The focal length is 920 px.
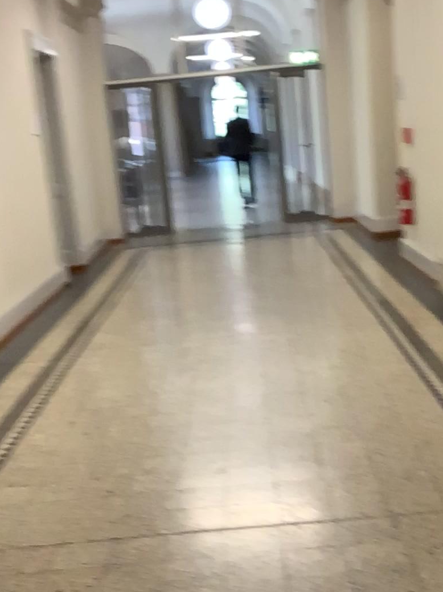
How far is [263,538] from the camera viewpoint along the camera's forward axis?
3164 millimetres

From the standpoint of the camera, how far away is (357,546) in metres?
3.03

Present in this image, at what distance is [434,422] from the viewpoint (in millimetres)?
4120

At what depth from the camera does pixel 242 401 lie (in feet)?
15.6

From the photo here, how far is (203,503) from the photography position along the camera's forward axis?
11.5 feet

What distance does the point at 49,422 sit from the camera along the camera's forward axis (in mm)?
4724

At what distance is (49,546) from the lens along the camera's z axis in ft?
10.7
